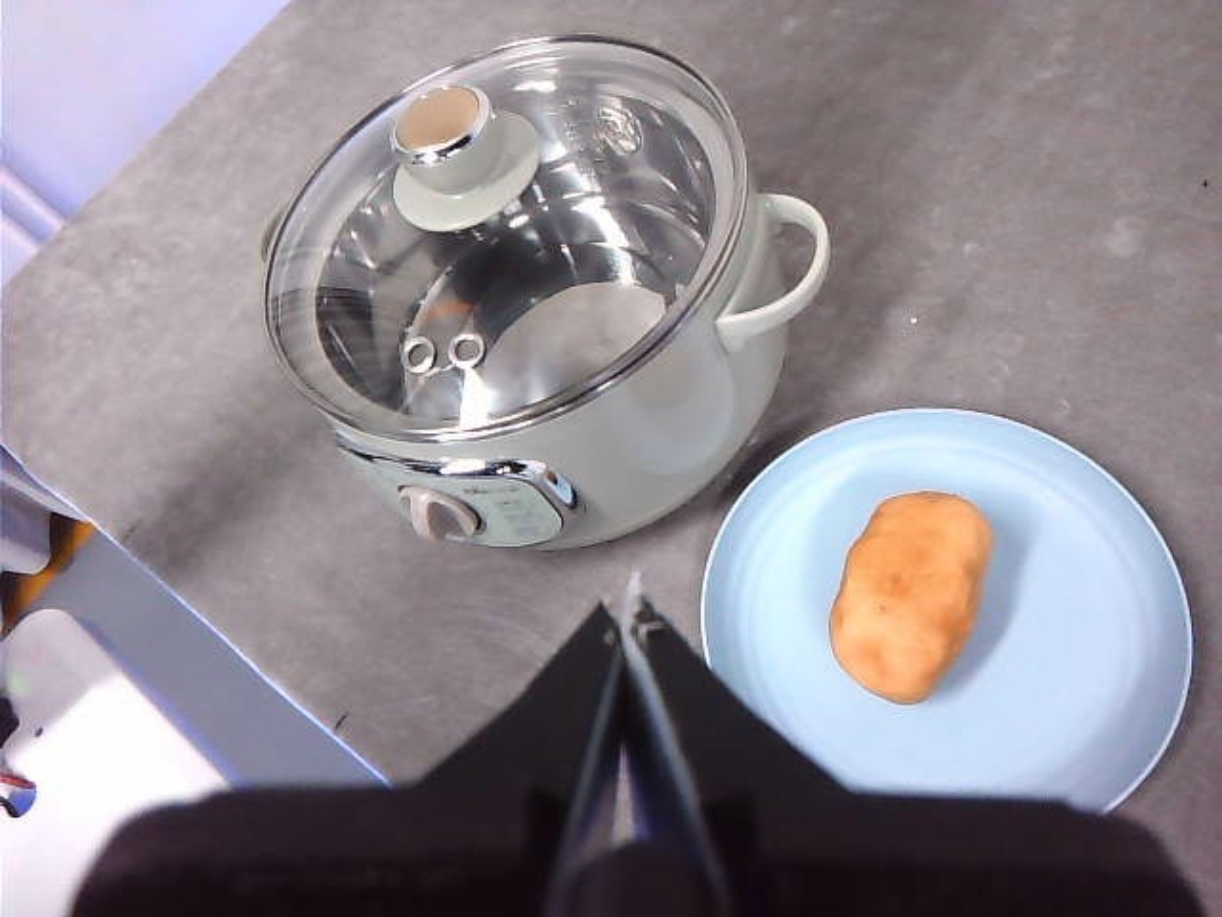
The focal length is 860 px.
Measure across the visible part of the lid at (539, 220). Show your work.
Real size: about 23.6 cm
Endpoints: (277, 352), (731, 124)
Size in the image = sqrt((731 - 277)^2 + (352 - 124)^2) = 508 px
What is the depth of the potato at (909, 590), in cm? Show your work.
Real size: about 8.9 cm
Endpoints: (880, 695), (938, 493)
Size in the image = sqrt((938 - 880)^2 + (695 - 493)^2) = 210 px
Depth = focal length * real size / size in the image = 860 * 8.9 / 210 = 36.4 cm
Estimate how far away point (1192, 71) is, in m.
0.499
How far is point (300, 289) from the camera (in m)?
0.434
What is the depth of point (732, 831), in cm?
6.6
